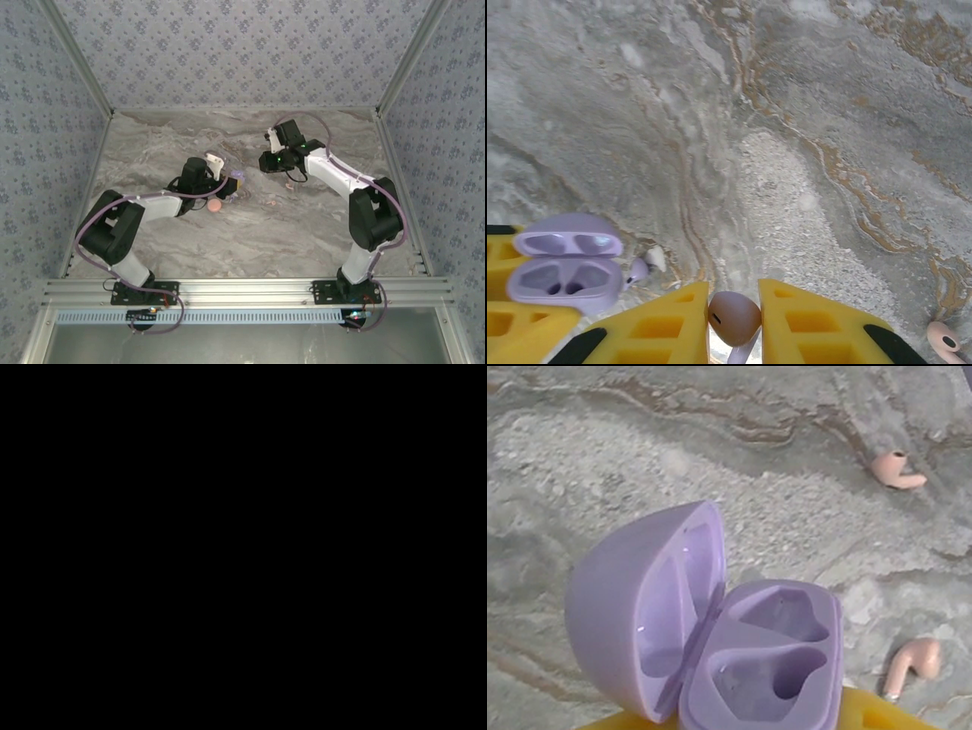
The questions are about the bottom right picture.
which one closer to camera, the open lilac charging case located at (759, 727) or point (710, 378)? The open lilac charging case located at (759, 727).
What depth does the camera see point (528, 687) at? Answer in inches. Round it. Approximately 7 in.
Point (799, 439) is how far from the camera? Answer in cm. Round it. Approximately 26 cm.
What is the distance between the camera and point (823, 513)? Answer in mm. Approximately 248 mm.
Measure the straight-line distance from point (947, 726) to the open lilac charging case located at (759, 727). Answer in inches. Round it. Approximately 7 in.
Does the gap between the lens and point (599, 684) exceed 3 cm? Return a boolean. True
